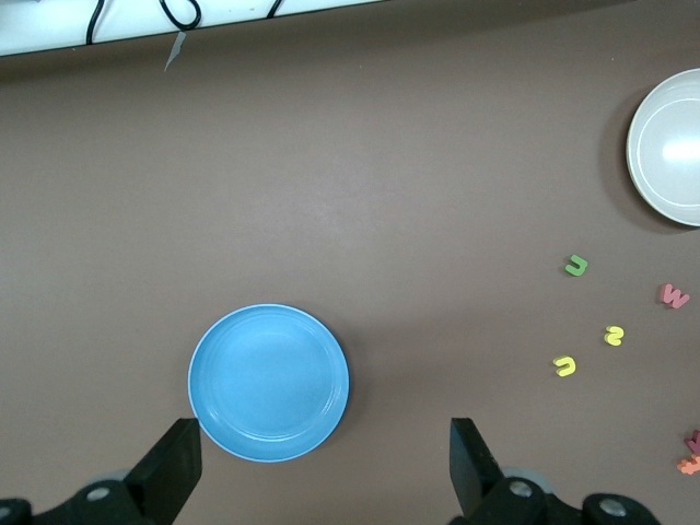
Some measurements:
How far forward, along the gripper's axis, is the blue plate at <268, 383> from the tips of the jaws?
367 mm
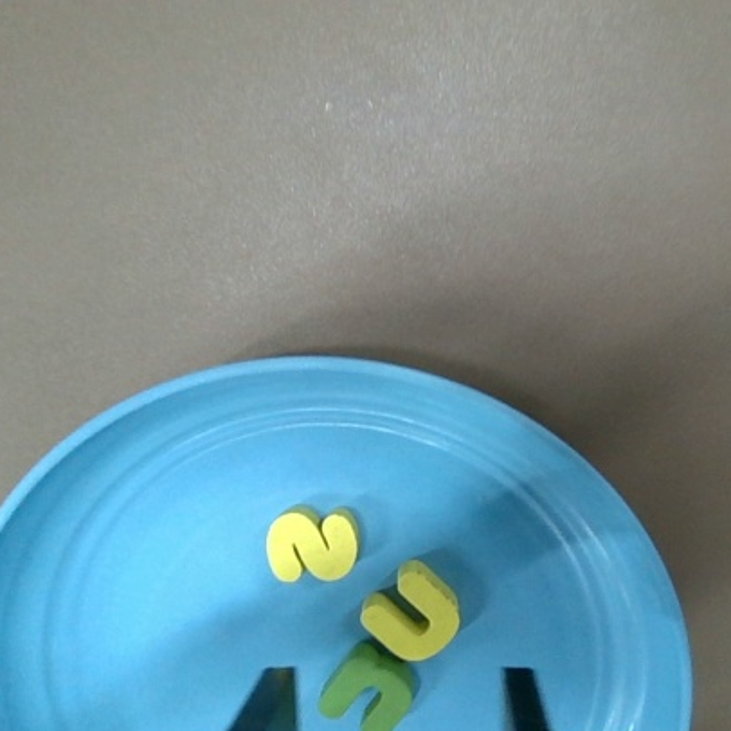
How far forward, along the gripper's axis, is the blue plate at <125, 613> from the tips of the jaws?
36 mm
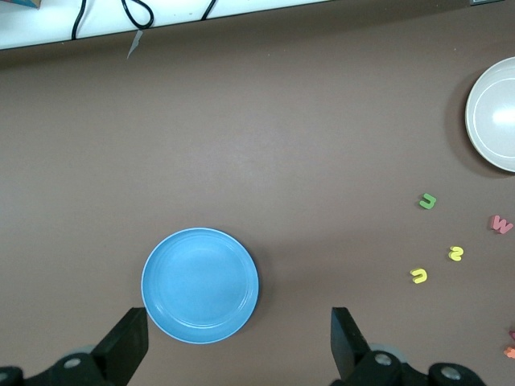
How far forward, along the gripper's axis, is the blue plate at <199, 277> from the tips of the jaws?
369 mm
